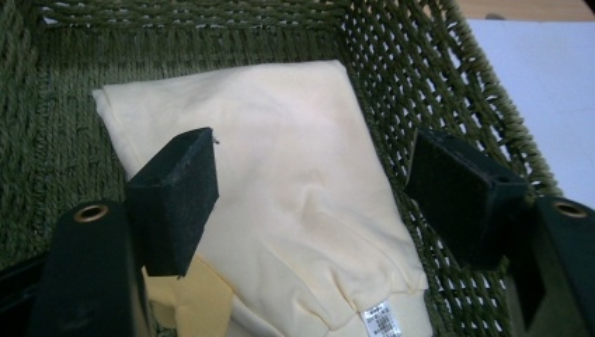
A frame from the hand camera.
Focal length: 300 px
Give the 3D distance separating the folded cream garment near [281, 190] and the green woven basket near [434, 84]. They're about 123 millimetres apart.
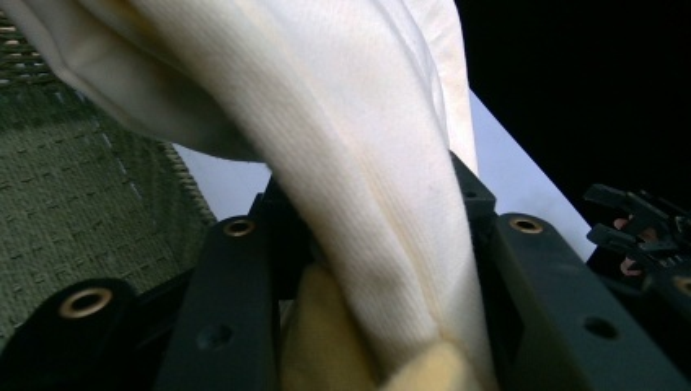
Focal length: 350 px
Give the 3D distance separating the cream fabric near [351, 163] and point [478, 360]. They're about 47 millimetres apart.
